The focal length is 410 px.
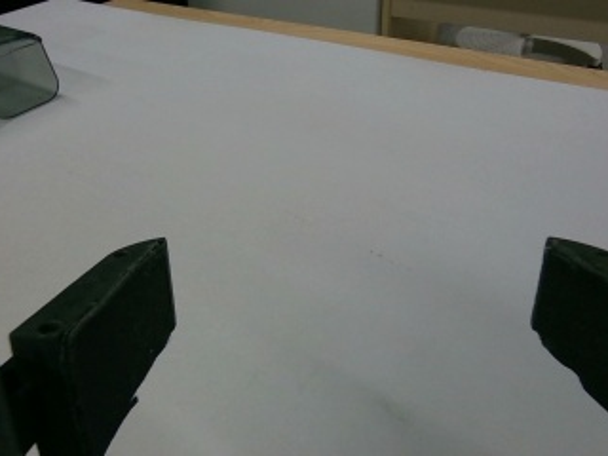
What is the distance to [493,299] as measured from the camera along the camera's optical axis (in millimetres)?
173

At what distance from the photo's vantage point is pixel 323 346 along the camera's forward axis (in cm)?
16.3

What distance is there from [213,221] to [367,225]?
0.082 metres

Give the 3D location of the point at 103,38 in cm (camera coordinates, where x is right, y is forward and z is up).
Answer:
(-22.5, 46.7, 21.2)

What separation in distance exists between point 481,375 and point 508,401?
0.012 metres

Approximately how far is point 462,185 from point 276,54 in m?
0.249

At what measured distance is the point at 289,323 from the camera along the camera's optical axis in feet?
0.565

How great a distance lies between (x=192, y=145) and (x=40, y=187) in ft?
0.315

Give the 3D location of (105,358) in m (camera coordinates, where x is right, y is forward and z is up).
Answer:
(-0.033, 0.069, -0.021)

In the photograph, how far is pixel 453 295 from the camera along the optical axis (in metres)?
0.176

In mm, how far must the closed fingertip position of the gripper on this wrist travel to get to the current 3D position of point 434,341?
73

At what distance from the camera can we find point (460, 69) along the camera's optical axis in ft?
1.131

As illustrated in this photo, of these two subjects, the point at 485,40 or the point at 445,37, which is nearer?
the point at 485,40

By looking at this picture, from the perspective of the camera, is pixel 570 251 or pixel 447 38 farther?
pixel 447 38

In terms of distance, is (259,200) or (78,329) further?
(259,200)

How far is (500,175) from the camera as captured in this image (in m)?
0.234

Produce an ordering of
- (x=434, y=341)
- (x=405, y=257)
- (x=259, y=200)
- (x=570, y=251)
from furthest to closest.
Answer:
(x=259, y=200) > (x=405, y=257) > (x=434, y=341) > (x=570, y=251)

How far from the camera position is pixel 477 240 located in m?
0.199

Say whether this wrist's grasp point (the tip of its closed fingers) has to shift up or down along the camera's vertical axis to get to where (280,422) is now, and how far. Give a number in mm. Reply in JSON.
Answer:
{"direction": "down", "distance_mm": 61}

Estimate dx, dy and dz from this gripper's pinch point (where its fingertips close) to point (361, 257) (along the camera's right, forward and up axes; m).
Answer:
(0.015, 0.084, -0.008)

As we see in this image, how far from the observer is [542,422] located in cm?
13.5

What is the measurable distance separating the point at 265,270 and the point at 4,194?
0.179m

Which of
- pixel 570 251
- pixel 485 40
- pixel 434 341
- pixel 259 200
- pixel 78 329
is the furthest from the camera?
pixel 485 40

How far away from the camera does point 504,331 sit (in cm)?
16.1

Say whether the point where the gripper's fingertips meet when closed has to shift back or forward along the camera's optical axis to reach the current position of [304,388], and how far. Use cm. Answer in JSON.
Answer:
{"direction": "forward", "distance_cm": 3.9}

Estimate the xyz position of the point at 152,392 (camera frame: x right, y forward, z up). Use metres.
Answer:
(-0.056, 0.154, -0.061)

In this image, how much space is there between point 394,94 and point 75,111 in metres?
0.256
